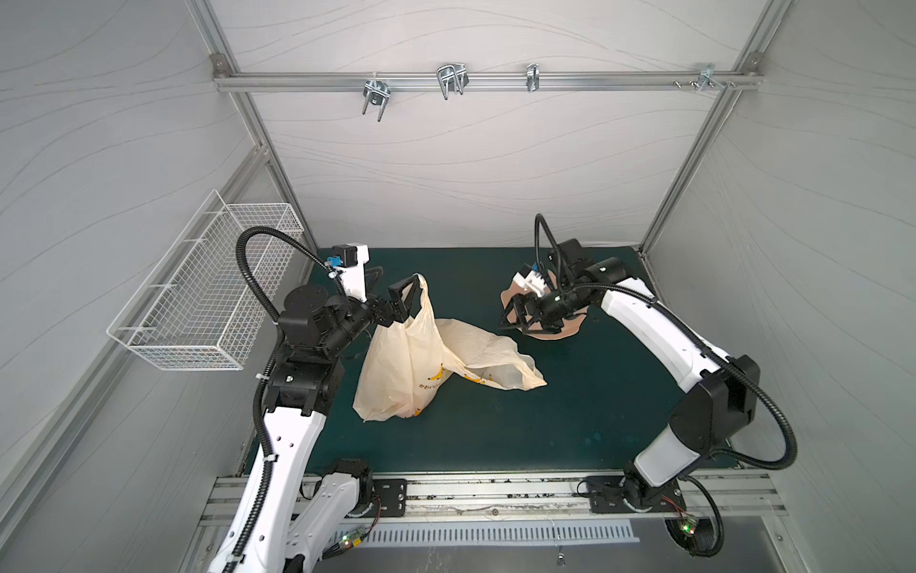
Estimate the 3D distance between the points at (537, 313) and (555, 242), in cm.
14.3
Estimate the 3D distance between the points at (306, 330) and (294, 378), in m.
0.074
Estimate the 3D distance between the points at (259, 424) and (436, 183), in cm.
81.7
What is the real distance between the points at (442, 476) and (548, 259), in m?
0.536
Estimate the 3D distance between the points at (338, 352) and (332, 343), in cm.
1.7
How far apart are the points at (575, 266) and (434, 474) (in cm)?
57.4
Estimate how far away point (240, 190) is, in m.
0.826
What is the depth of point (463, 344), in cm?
77.7
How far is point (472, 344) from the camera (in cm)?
78.8
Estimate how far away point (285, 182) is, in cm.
104.0
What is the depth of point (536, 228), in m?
0.738
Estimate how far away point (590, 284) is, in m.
0.582
